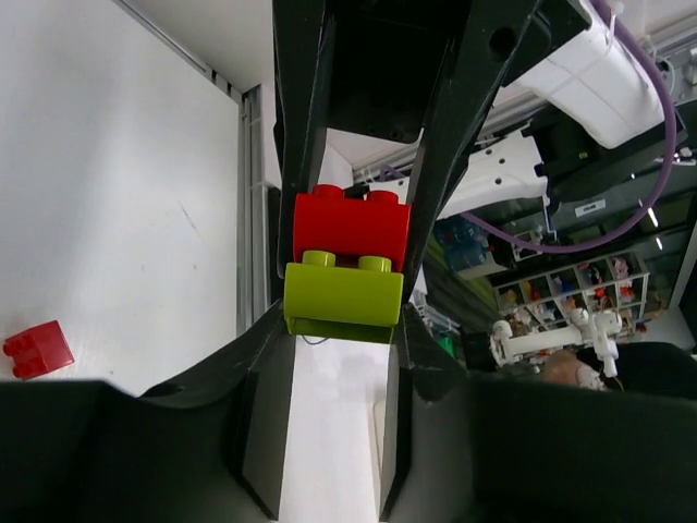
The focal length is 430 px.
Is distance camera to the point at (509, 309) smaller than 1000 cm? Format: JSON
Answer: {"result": true}
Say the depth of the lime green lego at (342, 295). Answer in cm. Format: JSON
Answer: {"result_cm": 11.7}
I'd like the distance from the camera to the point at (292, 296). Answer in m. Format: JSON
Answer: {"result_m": 0.118}
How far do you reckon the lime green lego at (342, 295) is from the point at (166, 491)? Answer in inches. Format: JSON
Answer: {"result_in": 2.7}
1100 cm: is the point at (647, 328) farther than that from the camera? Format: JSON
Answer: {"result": false}
